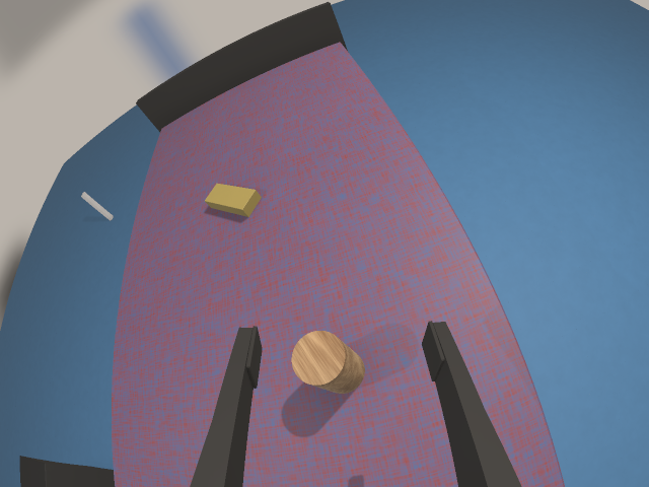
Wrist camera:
3D distance between the block at (233, 199) and point (92, 371) - 197.2 centimetres.
the cylinder at (328, 362) z-depth - 23.3 centimetres.
range to point (329, 209) - 40.4 centimetres.
